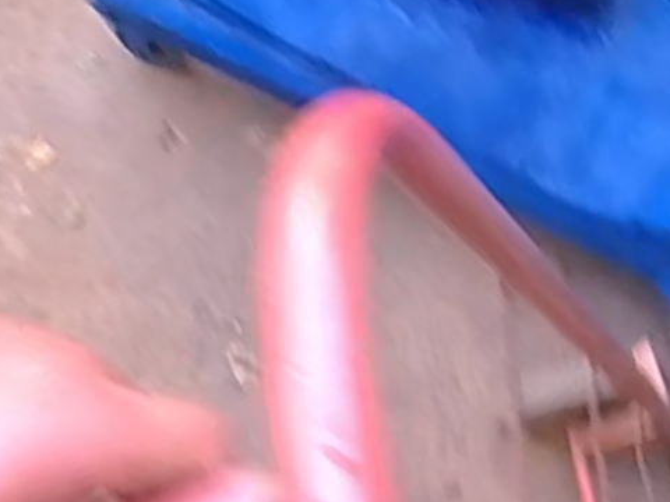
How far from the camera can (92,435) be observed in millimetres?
299

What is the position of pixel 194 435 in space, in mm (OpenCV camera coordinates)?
(-43, 57, 321)

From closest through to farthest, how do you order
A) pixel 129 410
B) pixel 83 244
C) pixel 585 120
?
pixel 129 410
pixel 585 120
pixel 83 244

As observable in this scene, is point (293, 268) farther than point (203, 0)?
No

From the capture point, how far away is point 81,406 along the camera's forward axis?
0.30 m

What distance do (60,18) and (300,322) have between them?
1.53 metres

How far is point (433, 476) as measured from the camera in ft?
4.82

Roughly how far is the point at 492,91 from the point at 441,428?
1.672 feet

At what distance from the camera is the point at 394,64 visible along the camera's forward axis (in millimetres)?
1506

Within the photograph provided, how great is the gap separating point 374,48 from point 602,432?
65.2 centimetres

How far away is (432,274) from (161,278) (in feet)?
1.37

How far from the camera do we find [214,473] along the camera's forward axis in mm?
324

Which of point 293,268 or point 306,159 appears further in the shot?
point 306,159

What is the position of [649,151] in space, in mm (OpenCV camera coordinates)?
(441, -139, 1368)

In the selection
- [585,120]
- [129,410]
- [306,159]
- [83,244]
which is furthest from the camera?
[83,244]

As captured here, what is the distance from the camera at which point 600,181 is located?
137.7 cm

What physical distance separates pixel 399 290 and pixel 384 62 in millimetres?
360

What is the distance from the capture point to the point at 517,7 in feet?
4.82

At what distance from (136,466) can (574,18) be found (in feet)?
4.23

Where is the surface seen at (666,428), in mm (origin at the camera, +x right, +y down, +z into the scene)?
(423, 226, 1276)

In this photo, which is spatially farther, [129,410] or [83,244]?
[83,244]

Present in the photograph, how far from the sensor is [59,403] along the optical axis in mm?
299

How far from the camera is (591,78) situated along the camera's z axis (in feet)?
4.67
